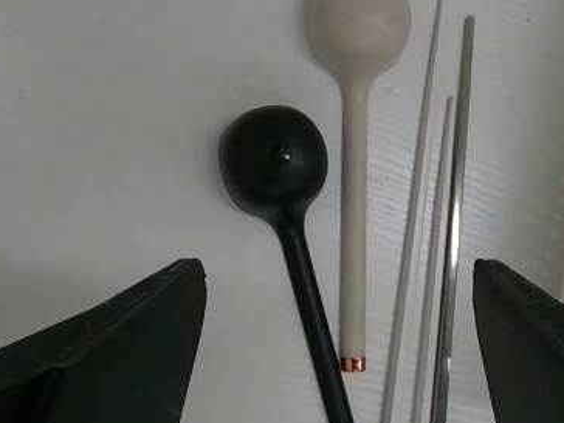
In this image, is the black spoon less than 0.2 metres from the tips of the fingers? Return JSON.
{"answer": true}
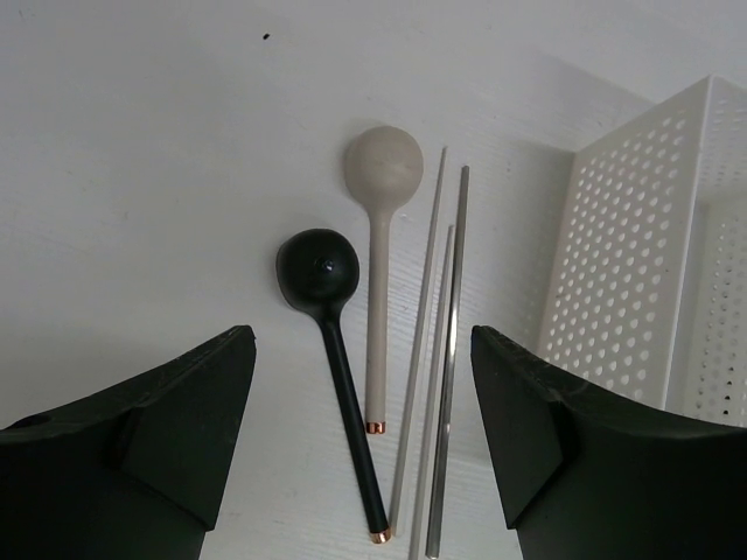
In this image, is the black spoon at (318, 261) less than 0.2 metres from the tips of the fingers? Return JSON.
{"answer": true}
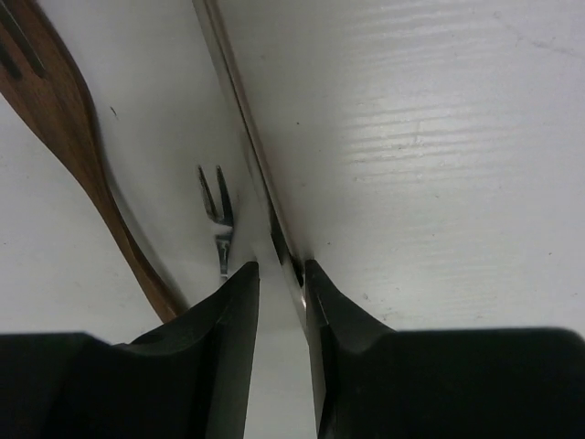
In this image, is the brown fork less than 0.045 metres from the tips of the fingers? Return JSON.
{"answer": false}
